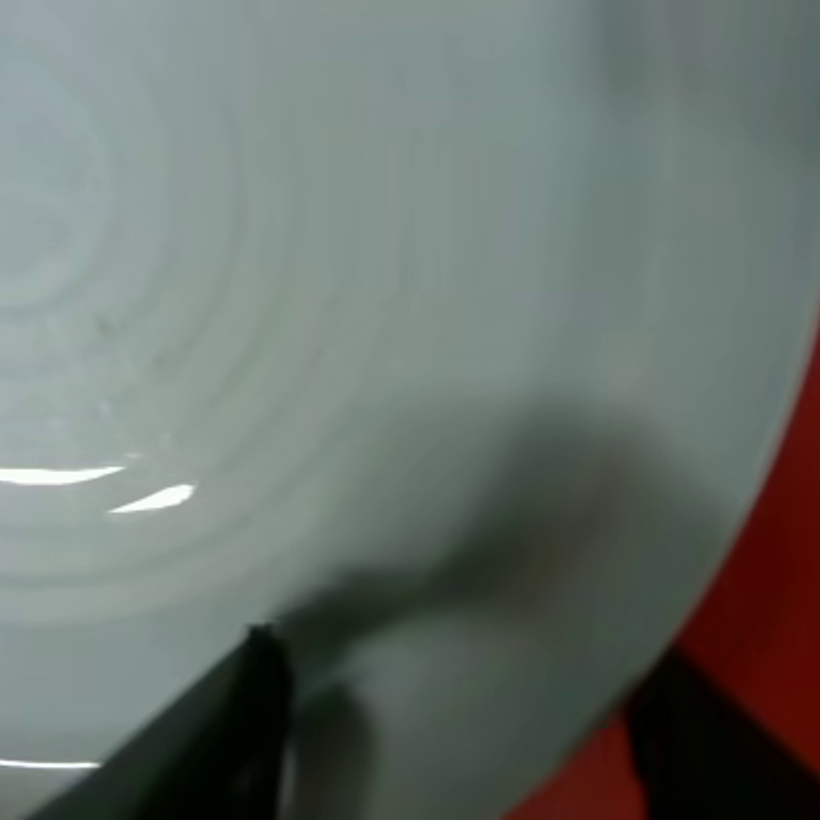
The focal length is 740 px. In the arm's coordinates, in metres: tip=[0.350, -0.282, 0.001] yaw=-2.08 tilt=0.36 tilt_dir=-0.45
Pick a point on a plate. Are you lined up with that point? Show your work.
Plate: at (276, 306)
Spot straight below the gripper: (457, 663)
Error right in the picture ≈ -0.025 m
Error up in the picture ≈ 0.047 m
Picture right, in the arm's axes = (cos(yaw), sin(yaw)) = (cos(-2.08), sin(-2.08)) = (-0.487, -0.873)
Picture up, in the arm's axes = (-sin(yaw), cos(yaw)) = (0.873, -0.487)
Move = error right × picture right + error up × picture up = -0.025 × (-0.487, -0.873) + 0.047 × (0.873, -0.487) = (0.053, -0.001) m
Goal = tip + move = (0.350, -0.282) + (0.053, -0.001) = (0.403, -0.283) m
Length of the move = √(0.053² + (-0.001)²) = 0.053 m
Lined up (within 0.02 m)? 0.053 ≥ 0.02, so no
